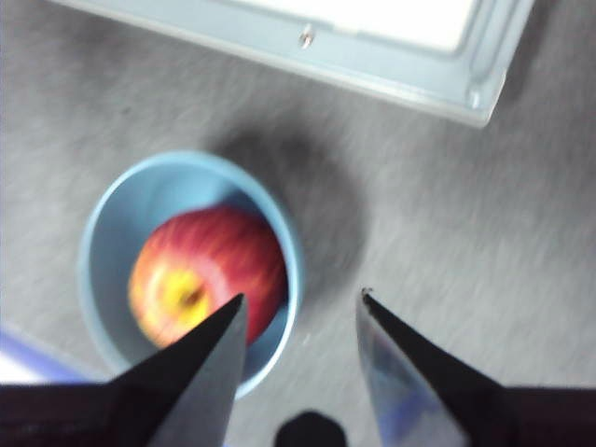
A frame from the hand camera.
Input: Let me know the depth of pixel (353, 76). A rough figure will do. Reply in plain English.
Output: The depth of pixel (353, 76) is 229 millimetres.
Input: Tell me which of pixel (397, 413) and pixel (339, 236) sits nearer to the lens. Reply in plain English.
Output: In this photo, of pixel (397, 413) and pixel (339, 236), the one closer to the camera is pixel (397, 413).
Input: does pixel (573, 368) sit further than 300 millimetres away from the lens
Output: no
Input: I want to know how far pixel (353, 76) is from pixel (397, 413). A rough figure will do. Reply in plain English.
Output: The vector from pixel (353, 76) to pixel (397, 413) has a length of 182 millimetres.
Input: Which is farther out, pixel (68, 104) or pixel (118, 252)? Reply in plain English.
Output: As for pixel (68, 104) and pixel (118, 252), the farther away is pixel (68, 104).
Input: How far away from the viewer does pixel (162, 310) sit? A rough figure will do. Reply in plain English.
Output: The depth of pixel (162, 310) is 204 millimetres.
